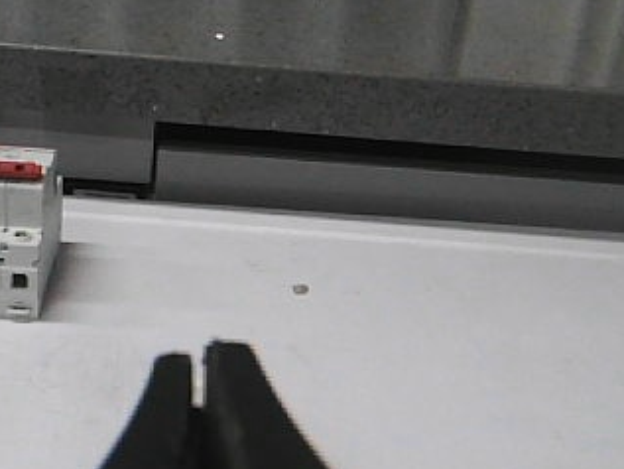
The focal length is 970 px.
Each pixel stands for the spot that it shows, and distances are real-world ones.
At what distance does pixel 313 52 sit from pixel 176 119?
0.304ft

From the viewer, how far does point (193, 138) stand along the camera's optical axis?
22.85 inches

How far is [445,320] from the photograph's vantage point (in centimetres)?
50.8

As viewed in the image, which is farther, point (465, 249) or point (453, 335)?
point (465, 249)

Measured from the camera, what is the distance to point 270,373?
0.448 m

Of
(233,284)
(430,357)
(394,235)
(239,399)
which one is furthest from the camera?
(394,235)

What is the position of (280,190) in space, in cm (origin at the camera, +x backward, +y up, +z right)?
(-59.0, 2.7, -1.9)

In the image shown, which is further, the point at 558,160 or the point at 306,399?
the point at 558,160

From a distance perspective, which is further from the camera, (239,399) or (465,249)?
(465,249)

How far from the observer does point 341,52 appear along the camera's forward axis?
57.7 cm

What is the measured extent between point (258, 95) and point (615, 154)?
0.207m

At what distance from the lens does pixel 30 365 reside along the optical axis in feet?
1.408

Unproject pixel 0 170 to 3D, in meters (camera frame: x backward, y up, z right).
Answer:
(-0.440, 0.029, -0.145)

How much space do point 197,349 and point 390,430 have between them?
0.095 m

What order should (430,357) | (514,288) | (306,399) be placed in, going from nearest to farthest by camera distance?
(306,399)
(430,357)
(514,288)

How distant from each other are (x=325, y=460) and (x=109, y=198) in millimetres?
245

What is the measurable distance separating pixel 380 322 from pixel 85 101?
204 mm

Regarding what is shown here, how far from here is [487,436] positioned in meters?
0.432

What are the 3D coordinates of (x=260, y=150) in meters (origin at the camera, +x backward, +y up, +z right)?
(-0.581, 0.050, -0.030)

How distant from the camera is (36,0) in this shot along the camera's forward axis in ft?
1.971

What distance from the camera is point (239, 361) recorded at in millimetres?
108

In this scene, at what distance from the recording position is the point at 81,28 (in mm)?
560

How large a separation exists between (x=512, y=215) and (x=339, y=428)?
0.238 meters
